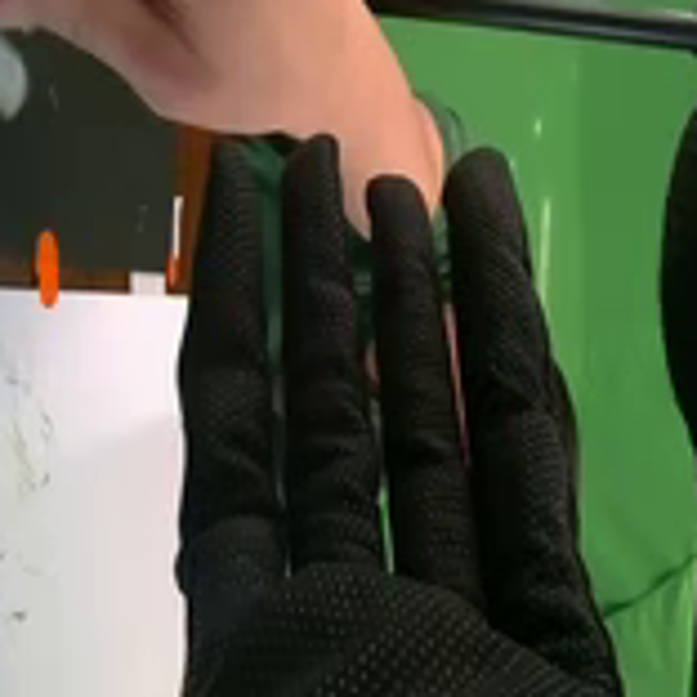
Prompt: What's the spatial distance between the spot at pixel x=33, y=489 and the spot at pixel x=632, y=386 in millimeters?
Response: Estimated: 1219 millimeters.

Prompt: distance camera the spot at pixel x=33, y=489
Answer in millimeters.
Response: Approximately 238 millimeters.

Prompt: Give me the range from the camera to the spot at pixel x=2, y=596. Answer in millimeters.
Response: Around 223 millimeters.

Prompt: In three-dimensional space, how far apart are the spot at pixel x=24, y=489 and the spot at pixel x=78, y=690 in millimeters?
Response: Just about 79 millimeters.

